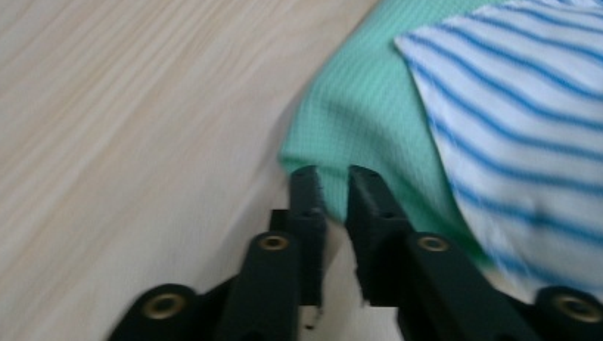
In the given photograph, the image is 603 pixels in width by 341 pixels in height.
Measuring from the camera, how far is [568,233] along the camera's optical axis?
97 millimetres

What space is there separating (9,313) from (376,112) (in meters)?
0.142

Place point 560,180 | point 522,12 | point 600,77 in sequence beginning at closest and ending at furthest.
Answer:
1. point 560,180
2. point 600,77
3. point 522,12

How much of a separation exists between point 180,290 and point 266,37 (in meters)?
0.124

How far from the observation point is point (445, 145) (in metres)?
0.109

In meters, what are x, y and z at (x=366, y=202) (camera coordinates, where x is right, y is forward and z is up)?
(0.016, 0.080, -0.008)

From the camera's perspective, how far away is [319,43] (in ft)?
0.496

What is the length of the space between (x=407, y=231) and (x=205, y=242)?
77mm

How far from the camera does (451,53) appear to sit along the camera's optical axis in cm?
13.0

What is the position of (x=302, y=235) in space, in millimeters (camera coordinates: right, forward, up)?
(0, 76, -15)

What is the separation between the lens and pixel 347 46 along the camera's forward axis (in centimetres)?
13.3

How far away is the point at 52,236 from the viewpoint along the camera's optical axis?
118 mm

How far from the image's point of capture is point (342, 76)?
116 millimetres

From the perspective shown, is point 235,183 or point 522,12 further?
point 522,12

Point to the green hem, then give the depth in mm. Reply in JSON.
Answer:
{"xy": [347, 121], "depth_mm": 109}

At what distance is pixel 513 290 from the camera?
9.6cm

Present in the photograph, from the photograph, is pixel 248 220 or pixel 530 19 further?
pixel 530 19

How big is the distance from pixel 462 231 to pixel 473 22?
96mm
